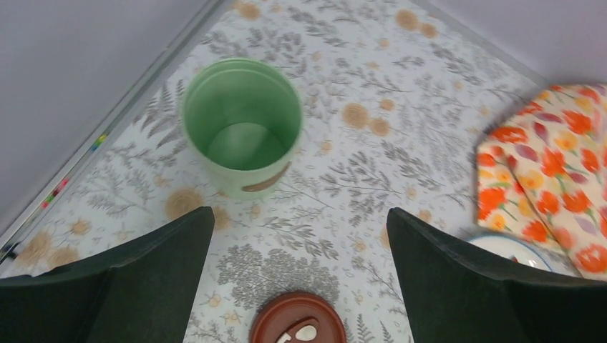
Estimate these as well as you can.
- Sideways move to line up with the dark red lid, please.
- Left 0.6 centimetres.
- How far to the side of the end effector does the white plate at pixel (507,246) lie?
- Right 28.6 centimetres.
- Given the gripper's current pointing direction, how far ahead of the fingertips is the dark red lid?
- 2.9 centimetres.
